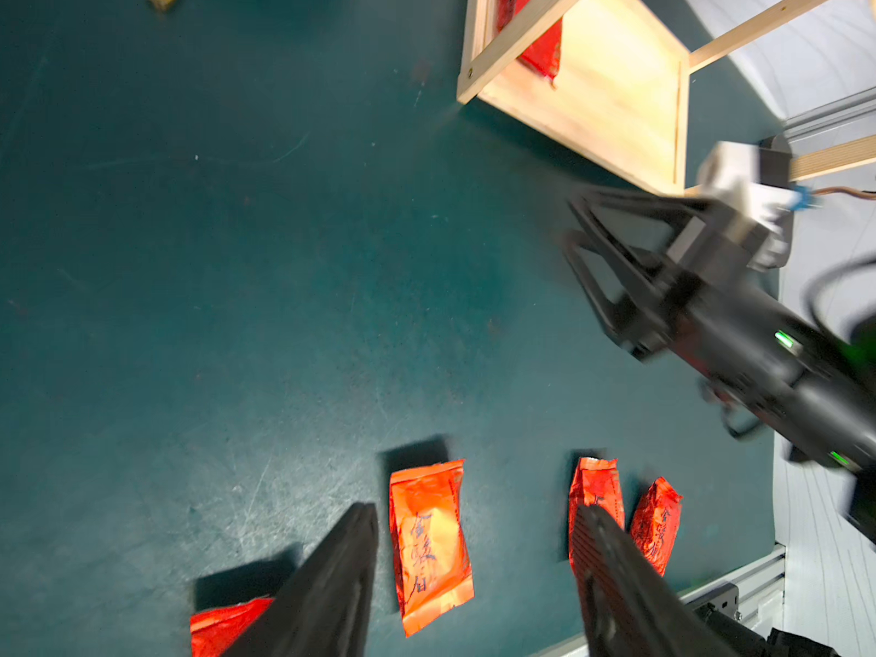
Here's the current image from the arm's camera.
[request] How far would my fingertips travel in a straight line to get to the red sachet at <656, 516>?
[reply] approx 37.2 cm
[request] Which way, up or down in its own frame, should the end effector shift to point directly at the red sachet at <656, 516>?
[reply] down
